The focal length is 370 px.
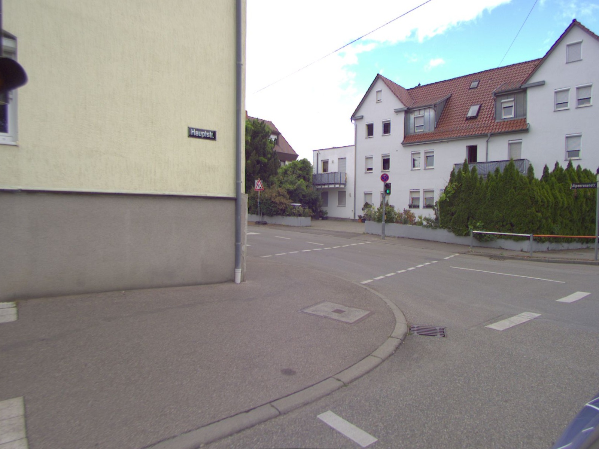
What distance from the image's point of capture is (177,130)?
255 inches

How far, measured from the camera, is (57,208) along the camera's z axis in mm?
5413

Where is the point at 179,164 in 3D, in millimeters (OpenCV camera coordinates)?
(-2112, -1014, 6531)

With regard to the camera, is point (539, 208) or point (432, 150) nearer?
point (539, 208)

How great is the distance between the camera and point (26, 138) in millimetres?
5220

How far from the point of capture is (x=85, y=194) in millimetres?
5621

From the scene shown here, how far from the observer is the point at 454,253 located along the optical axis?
561 inches

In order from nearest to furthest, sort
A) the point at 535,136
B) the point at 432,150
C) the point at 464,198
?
the point at 464,198, the point at 535,136, the point at 432,150

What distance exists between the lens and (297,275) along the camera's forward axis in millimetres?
8338

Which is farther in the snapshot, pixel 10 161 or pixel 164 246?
pixel 164 246

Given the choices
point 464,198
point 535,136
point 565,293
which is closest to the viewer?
point 565,293

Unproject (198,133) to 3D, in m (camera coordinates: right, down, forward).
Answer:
(-1.81, -1.58, 6.65)

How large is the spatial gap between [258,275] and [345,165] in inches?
1083

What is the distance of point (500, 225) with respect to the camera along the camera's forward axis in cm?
1570

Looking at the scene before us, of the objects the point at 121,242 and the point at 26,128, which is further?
the point at 121,242

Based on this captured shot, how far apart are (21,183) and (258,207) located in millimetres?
20513

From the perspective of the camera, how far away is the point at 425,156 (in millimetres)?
28668

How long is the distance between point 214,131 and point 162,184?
1332 millimetres

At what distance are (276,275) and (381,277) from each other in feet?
8.80

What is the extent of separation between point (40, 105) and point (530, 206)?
53.5 ft

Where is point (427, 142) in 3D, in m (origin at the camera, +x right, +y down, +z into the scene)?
(9.81, -6.03, 28.46)

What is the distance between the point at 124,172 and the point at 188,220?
4.20ft

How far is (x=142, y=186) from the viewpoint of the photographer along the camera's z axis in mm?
6160
